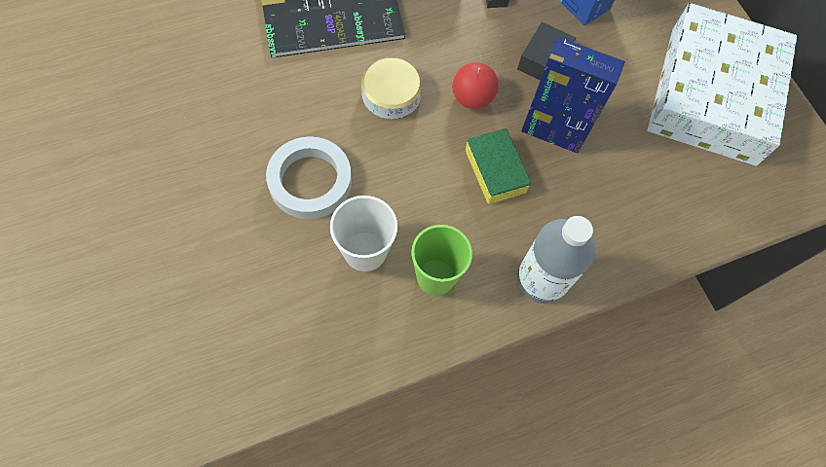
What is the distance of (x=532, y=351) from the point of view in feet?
4.915

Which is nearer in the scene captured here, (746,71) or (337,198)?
(337,198)

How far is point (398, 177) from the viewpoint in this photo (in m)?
0.909

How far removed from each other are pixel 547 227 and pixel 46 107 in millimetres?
704

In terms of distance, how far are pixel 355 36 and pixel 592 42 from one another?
35.9cm

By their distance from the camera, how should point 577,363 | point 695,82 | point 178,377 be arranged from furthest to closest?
1. point 577,363
2. point 695,82
3. point 178,377

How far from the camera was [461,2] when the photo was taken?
1027 mm

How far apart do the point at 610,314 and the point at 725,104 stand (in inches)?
28.78

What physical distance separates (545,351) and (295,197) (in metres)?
0.839

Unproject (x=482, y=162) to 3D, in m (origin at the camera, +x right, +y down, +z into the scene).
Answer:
(0.093, -0.094, 0.888)

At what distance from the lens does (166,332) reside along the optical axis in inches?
32.11

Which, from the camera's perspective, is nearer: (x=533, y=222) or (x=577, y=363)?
(x=533, y=222)

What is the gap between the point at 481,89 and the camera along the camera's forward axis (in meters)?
0.906

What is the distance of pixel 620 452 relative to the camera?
142.4cm

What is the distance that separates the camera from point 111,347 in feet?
2.643

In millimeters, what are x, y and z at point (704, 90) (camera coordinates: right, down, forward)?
(399, -195, 912)

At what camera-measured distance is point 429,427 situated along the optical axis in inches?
56.15
